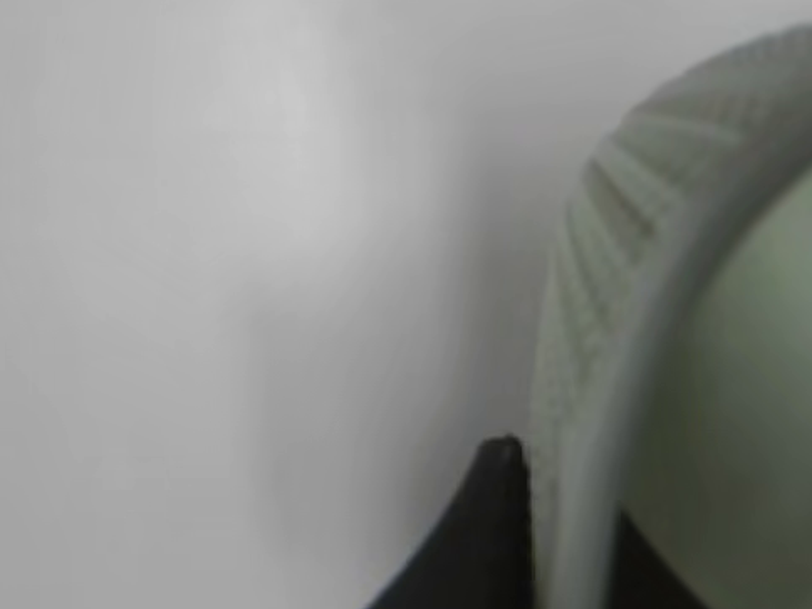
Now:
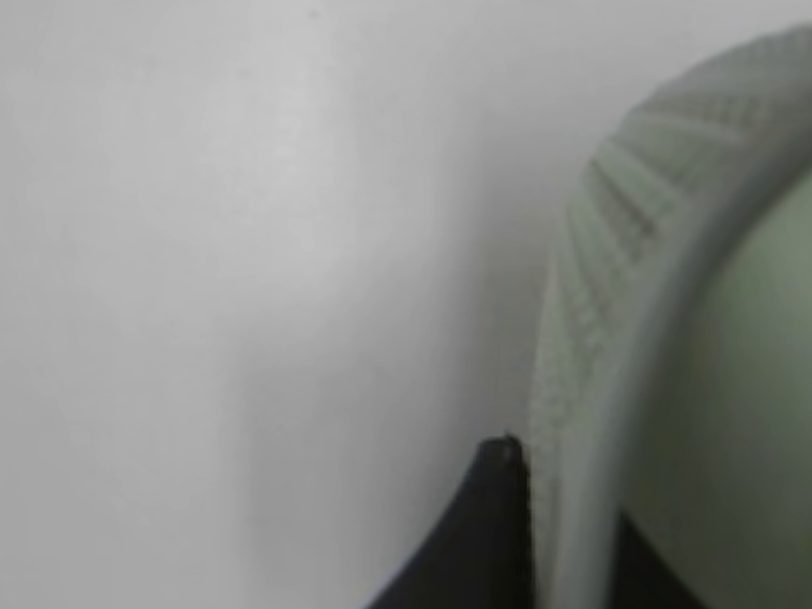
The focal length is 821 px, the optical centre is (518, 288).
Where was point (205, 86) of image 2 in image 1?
[128, 211]
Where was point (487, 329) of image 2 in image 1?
[408, 414]
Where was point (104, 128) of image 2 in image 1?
[37, 255]
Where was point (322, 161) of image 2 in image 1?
[243, 272]
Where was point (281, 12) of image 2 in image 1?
[195, 140]
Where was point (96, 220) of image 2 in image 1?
[35, 339]
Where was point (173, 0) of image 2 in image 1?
[93, 136]
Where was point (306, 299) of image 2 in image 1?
[236, 397]
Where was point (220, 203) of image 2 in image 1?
[150, 316]
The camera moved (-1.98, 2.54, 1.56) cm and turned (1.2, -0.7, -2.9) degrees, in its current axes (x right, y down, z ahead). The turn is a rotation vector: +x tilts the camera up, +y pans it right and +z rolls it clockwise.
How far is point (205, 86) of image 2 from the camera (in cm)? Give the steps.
Same point in image 1: (128, 211)
Lens distortion: small
Without the rotation = (128, 211) rotated by (-1.2, 0.7, 2.9) degrees = (145, 209)
Disparity in y = 209 - 86 = 123 px
Pixels from centre = 209 - 288 = -79 px
Depth = (focal length * move down - pixels from centre * move ahead) / disparity = (821 * 2.54 - (-79) * 1.56) / 123 = (2085.34 - (-123.24)) / 123 = 2208.58 / 123 = 18.0 cm
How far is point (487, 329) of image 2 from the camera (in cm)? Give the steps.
Same point in image 1: (408, 414)
Lens distortion: small
Without the rotation = (408, 414) rotated by (-1.2, 0.7, 2.9) degrees = (411, 426)
Disparity in y = 426 - 329 = 97 px
Pixels from centre = 426 - 288 = 138 px
Depth = (focal length * move down - pixels from centre * move ahead) / disparity = (821 * 2.54 - 138 * 1.56) / 97 = (2085.34 - 215.28) / 97 = 1870.06 / 97 = 19.3 cm
